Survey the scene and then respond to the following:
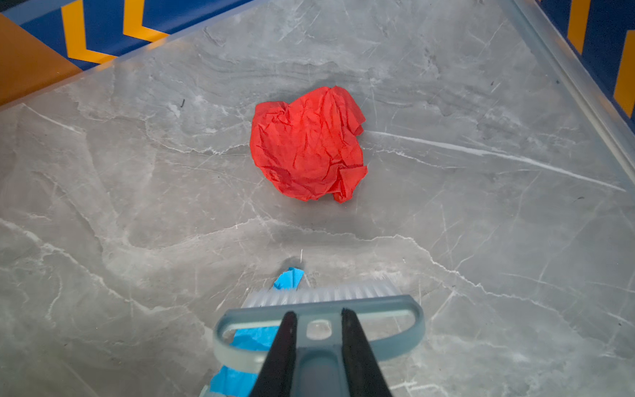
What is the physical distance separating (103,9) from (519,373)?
1.779 feet

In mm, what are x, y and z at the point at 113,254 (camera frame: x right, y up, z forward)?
(-212, -53, 259)

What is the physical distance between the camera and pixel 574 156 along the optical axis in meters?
0.212

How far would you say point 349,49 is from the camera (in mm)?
267

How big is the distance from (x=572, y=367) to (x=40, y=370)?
0.458m

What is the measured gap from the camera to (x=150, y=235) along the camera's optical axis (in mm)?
257

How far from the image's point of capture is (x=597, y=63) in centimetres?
26.2

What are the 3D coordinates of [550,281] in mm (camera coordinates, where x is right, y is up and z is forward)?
(185, -61, 197)

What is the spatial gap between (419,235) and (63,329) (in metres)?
0.354

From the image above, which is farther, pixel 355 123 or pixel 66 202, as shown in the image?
pixel 66 202

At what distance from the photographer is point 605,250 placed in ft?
0.642

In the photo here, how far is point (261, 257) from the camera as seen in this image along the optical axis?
0.774ft

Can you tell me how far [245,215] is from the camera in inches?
9.71

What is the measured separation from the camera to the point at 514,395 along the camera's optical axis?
188 millimetres

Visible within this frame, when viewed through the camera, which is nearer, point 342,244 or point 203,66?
point 342,244

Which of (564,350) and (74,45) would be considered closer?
(564,350)

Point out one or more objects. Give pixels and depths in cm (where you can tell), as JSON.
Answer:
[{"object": "blue paper scrap", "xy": [288, 278], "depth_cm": 21.7}, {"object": "brush", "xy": [319, 296]}]

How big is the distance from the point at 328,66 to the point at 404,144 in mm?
118
